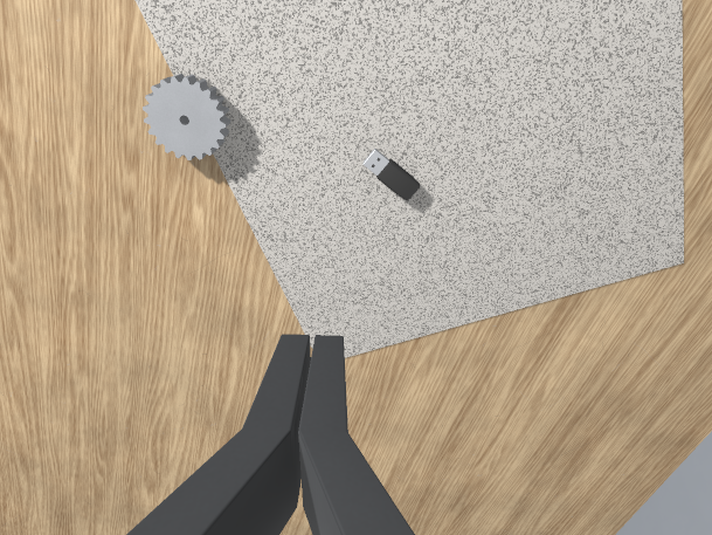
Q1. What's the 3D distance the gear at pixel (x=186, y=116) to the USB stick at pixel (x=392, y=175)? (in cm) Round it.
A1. Approx. 13 centimeters.

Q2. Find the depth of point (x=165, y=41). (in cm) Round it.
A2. Approx. 26 centimeters.

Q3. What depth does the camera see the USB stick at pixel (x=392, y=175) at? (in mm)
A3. Approx. 292 millimeters.

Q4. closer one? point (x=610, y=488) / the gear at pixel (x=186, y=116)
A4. The gear at pixel (x=186, y=116).

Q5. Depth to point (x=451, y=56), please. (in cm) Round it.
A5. Approx. 27 centimeters.

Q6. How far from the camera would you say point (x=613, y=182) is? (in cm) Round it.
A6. Approx. 30 centimeters.

